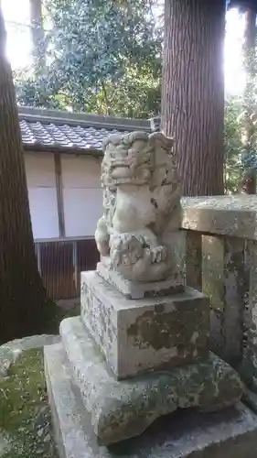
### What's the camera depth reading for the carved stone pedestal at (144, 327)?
190 cm

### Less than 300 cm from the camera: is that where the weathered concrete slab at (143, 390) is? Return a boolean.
True

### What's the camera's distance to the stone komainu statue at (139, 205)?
196 cm

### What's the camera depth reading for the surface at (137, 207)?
196 cm

